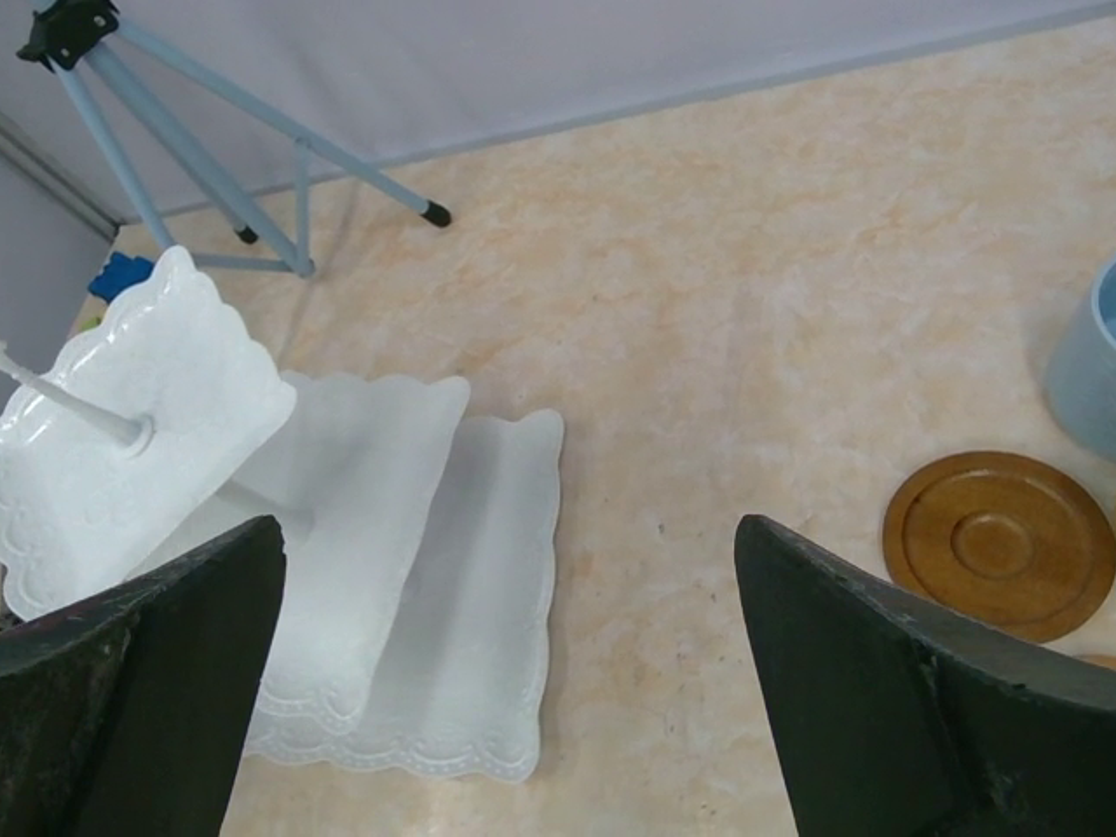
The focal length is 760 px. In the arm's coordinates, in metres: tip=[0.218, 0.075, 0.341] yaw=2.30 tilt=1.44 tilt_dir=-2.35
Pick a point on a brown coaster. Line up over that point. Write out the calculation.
Brown coaster: at (998, 536)
Going straight down, the gripper lands at: (746, 763)
Offset right in the image ≈ 0.153 m
Offset up in the image ≈ 0.105 m
Image right, in the arm's axes = (cos(yaw), sin(yaw)) = (cos(2.30), sin(2.30)) = (-0.666, 0.746)
Image up, in the arm's axes = (-sin(yaw), cos(yaw)) = (-0.746, -0.666)
Move = offset right × image right + offset up × image up = 0.153 × (-0.666, 0.746) + 0.105 × (-0.746, -0.666) = (-0.180, 0.044) m
New position = tip + move = (0.218, 0.075) + (-0.180, 0.044) = (0.038, 0.119) m
Length of the move = √((-0.180)² + 0.044²) = 0.185 m
Lined up to begin with (within 0.02 m)? 0.185 ≥ 0.02, so no
